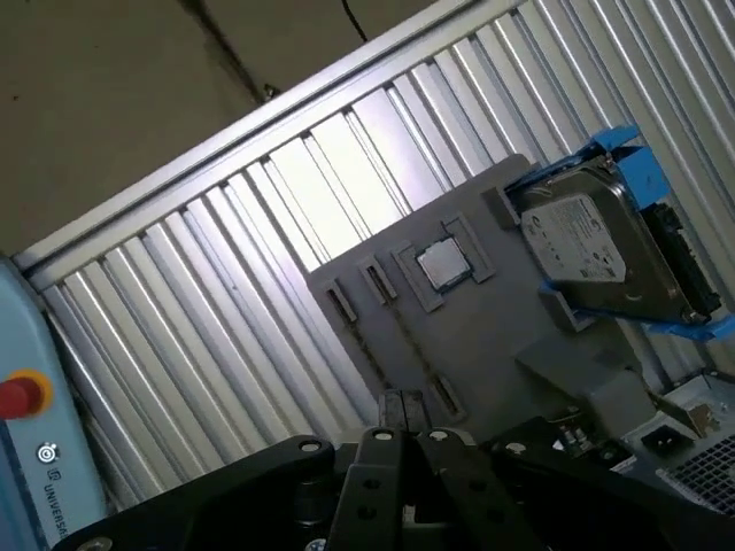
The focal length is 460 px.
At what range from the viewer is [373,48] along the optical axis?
0.36m

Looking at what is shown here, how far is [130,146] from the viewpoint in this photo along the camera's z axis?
3.562 ft

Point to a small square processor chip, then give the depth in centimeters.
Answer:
[442,264], 35.7 centimeters

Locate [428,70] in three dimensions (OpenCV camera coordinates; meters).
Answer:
(0.049, -0.171, 0.367)

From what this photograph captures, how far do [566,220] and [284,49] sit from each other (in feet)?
3.17

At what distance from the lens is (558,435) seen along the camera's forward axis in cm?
31.4

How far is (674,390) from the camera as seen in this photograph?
1.236 feet

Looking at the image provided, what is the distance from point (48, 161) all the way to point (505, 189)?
3.883 feet

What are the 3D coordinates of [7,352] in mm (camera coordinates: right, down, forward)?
(-276, 55, 343)

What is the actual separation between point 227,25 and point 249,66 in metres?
0.10

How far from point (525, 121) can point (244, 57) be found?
88.1 cm

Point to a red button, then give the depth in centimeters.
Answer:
(23, 396), 32.7 centimeters

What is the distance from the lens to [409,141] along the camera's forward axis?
37.0 cm

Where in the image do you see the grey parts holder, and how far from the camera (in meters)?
(482,346), 0.371 meters

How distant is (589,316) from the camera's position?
334 millimetres

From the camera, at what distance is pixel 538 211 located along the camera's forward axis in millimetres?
313

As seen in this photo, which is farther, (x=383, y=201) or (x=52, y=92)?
(x=52, y=92)

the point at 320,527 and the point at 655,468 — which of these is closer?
the point at 320,527

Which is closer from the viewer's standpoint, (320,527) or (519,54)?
(320,527)

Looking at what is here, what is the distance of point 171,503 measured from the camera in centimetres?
8.5
